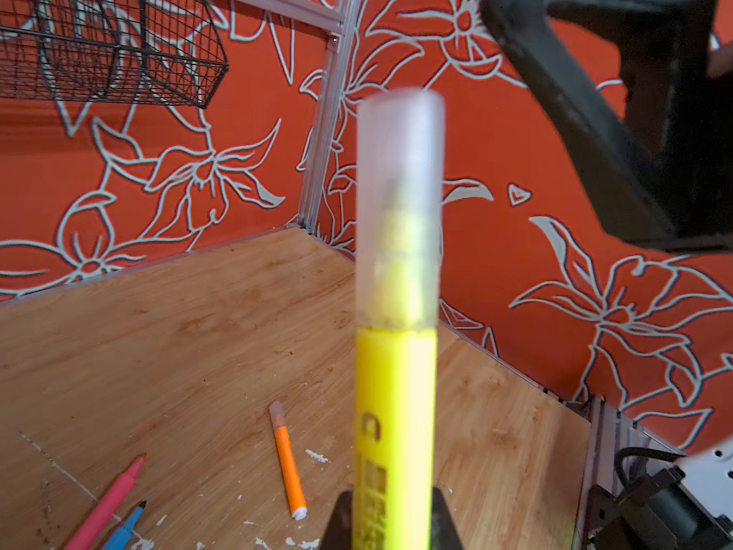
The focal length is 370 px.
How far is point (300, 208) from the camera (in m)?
0.900
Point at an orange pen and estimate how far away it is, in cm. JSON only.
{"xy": [298, 507], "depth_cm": 37.4}
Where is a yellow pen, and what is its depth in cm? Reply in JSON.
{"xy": [403, 116], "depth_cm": 5.6}
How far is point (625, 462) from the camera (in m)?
0.577
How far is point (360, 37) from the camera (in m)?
0.718
